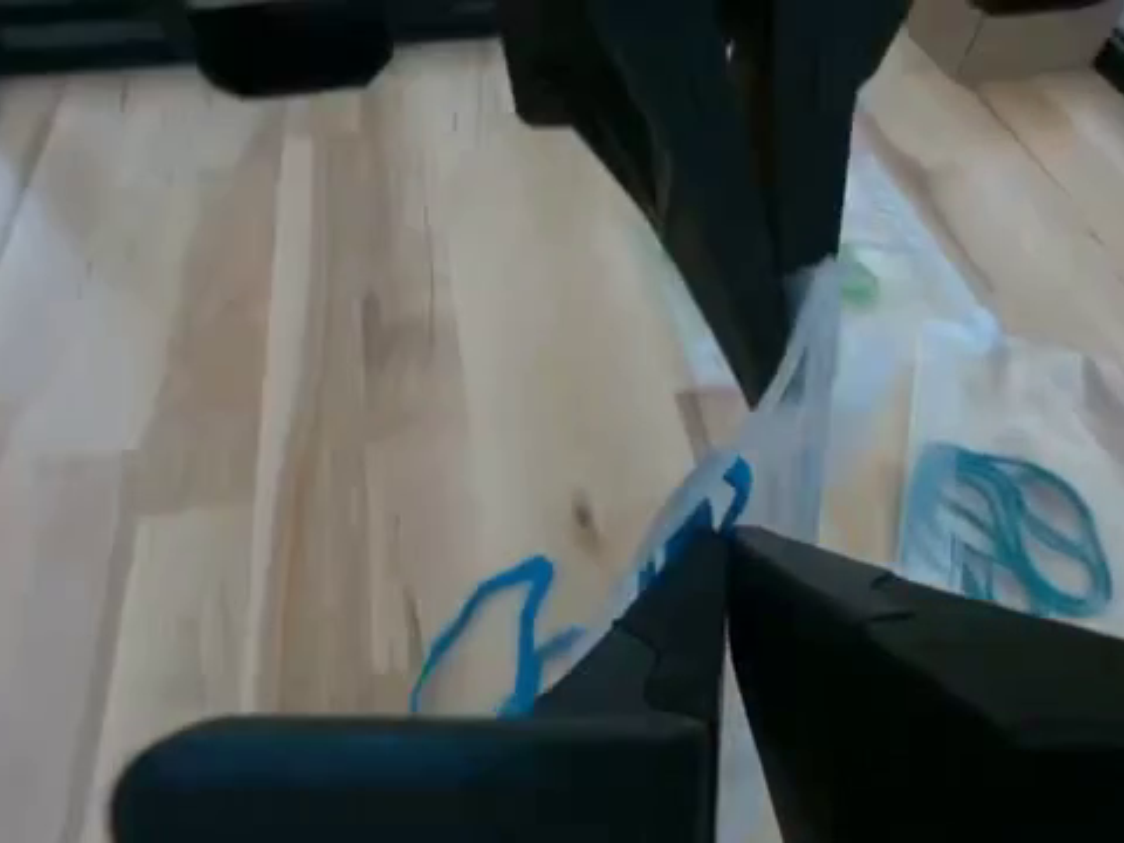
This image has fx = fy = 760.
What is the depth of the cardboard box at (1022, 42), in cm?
49.7
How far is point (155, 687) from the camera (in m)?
0.257
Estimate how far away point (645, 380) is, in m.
0.343
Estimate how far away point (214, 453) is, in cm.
31.3
